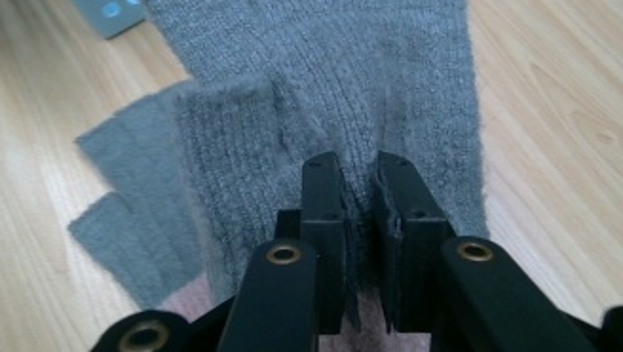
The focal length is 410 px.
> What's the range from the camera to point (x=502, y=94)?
About 25.3 centimeters
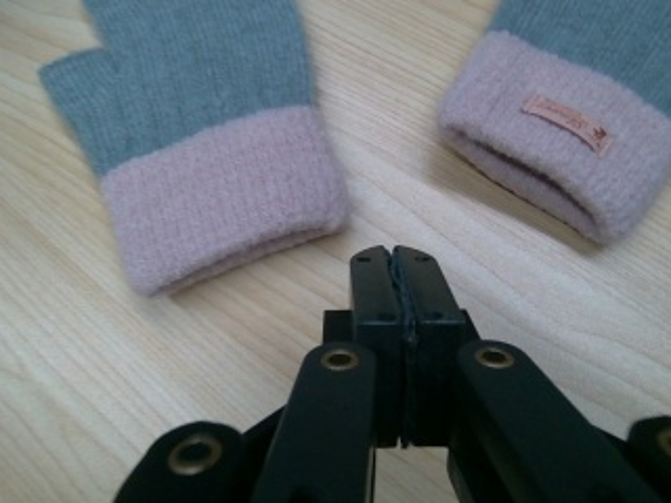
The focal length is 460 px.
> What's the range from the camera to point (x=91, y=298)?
About 16.6 centimeters
